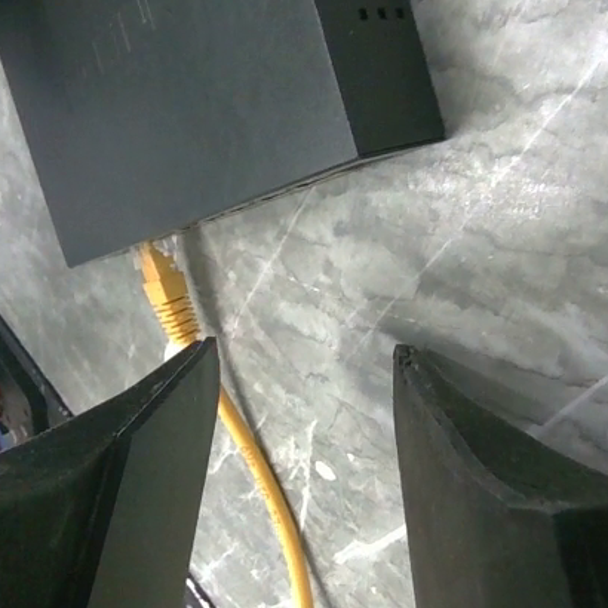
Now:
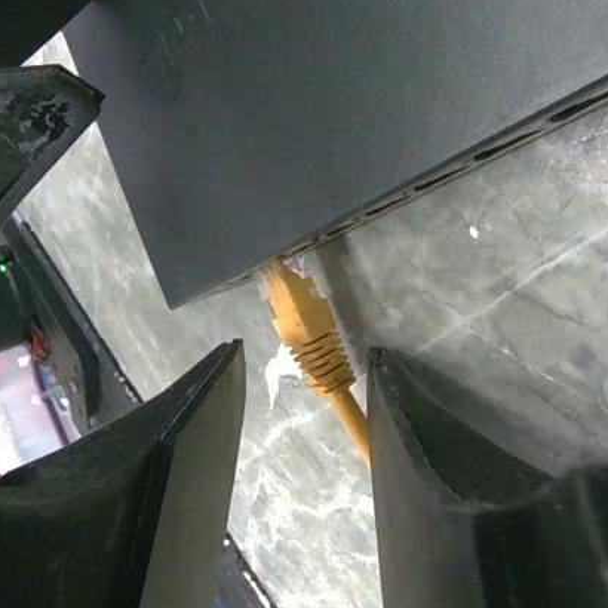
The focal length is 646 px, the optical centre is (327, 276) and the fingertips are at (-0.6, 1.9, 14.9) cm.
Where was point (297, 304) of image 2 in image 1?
[159, 274]
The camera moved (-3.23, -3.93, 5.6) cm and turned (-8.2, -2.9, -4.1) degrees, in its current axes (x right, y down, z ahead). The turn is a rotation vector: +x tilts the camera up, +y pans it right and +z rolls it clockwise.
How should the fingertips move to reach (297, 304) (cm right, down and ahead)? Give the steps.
Same point in image 1: (159, 274)
Lens distortion: small
With the camera's turn undone = (159, 274) rotated by (8.2, 2.9, 4.1) degrees = (196, 171)
Shift in y = 171 − 304 = -133 px
Pixels from centre = 171 − 276 = -105 px
Depth = (focal length × move down − pixels from centre × move ahead) / shift = (646 × (-3.93) − (-105) × 5.6) / (-133) = (-2538.78 − (-588)) / (-133) = -1950.78 / (-133) = 14.7 cm
Right of the camera = (x − centre x) × depth / focal length = (297 − 327) × 14.7 / 646 = -0.7 cm
Down from the camera = (y − centre y) × depth / focal length = (304 − 276) × 14.7 / 646 = 0.6 cm
From the fingertips = (right, down, depth) − fingertips = (-0.7, 0.6, 14.7) − (-0.6, 1.9, 14.9) = (-0.1, -1.3, -0.2) cm
Between the fingers? maybe
